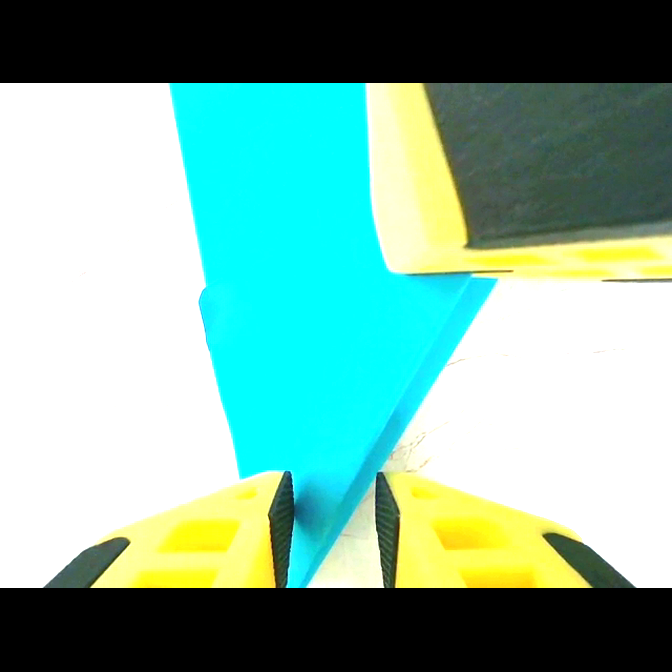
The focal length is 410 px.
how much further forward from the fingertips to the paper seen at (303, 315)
1.0 inches more.
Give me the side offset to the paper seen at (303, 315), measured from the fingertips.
For the paper seen at (303, 315): 0.3 inches left.
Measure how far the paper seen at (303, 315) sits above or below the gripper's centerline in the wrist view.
Around 1.3 inches up, I think.
